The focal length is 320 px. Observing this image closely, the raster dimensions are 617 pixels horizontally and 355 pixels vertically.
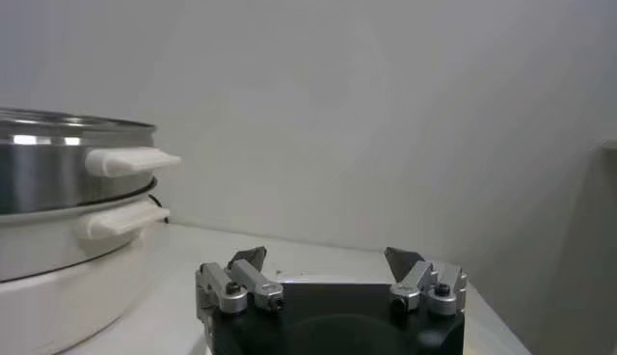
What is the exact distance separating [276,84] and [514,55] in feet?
1.470

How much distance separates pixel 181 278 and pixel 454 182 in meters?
0.520

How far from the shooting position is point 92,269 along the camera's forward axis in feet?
0.996

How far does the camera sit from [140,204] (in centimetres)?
33.9

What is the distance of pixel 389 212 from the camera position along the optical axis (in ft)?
2.119

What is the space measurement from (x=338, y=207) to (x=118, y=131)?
1.445ft

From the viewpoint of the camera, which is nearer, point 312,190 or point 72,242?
point 72,242

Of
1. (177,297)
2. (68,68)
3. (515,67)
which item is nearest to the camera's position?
(177,297)

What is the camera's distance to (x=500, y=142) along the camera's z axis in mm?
600

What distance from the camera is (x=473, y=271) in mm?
650

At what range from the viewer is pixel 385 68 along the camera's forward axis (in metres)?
0.603

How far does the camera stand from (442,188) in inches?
24.68

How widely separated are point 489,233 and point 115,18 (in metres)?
0.889

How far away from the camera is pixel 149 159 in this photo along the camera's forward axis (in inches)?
12.32

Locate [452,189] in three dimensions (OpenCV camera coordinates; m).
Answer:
(0.279, 0.021, 0.625)

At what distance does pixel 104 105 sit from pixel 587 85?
95.8 cm

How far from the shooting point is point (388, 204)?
64.4cm

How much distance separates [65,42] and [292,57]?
1.633ft

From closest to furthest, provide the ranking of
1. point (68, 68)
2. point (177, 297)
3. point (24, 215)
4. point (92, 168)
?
1. point (24, 215)
2. point (92, 168)
3. point (177, 297)
4. point (68, 68)

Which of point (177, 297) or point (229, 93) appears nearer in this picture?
point (177, 297)

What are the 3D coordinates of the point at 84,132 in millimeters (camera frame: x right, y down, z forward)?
(-200, -41, 275)

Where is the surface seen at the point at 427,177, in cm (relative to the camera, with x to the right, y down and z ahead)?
(22.9, -0.2, 62.7)

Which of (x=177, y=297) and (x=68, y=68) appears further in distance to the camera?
(x=68, y=68)
